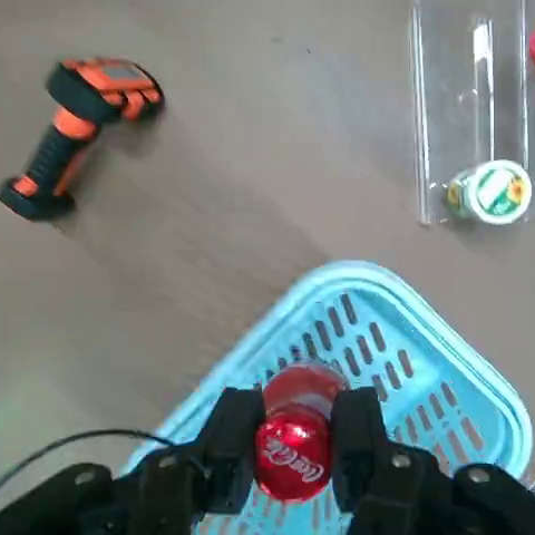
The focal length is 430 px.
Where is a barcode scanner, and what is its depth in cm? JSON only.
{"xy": [75, 134], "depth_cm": 42.8}
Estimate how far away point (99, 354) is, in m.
0.538
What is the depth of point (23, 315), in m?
0.535
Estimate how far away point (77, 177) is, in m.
0.505
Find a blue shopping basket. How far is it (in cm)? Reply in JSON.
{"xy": [414, 361], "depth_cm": 51.7}
